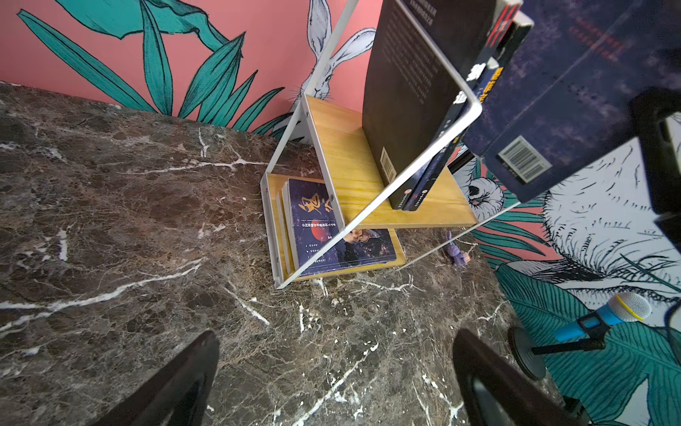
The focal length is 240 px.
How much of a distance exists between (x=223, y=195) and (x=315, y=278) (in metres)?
0.22

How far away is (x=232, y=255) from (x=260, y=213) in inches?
3.73

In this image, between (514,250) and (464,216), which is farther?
(514,250)

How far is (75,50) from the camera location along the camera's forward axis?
1.149ft

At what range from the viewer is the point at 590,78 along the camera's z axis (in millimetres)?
191

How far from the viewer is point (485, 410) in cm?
7.9

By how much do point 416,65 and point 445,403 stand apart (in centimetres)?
52.3

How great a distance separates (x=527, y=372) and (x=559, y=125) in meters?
0.66

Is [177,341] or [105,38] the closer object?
[177,341]

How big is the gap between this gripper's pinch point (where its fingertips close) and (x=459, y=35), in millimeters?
193

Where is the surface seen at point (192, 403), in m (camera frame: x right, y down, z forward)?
(-0.048, 0.063, 0.081)

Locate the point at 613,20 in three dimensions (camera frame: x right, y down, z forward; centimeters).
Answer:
(20.7, -12.9, 17.6)

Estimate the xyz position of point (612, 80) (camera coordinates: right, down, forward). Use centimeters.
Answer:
(21.3, -9.1, 18.3)

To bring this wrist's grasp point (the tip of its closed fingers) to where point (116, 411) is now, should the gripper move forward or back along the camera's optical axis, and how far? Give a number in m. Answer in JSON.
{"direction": "back", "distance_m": 0.036}

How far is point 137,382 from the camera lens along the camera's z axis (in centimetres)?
26.4

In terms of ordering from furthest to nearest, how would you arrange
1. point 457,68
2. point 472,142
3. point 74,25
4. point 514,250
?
1. point 514,250
2. point 74,25
3. point 472,142
4. point 457,68

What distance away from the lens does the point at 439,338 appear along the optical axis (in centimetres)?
51.4

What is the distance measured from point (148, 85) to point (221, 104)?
0.12m

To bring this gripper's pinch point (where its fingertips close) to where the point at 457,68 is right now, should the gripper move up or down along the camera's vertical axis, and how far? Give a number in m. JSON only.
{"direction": "up", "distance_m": 0.143}

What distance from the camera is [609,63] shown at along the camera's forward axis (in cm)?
18.2

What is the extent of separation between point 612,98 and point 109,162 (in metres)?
0.59

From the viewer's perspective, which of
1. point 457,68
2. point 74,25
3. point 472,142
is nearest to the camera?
point 457,68

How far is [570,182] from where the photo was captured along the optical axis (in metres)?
0.69

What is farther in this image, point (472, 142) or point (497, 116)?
point (472, 142)

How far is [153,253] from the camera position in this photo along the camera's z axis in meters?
0.33

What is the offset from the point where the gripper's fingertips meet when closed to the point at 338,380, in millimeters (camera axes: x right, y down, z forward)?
(6, 199, 271)

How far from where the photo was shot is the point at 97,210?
12.84 inches
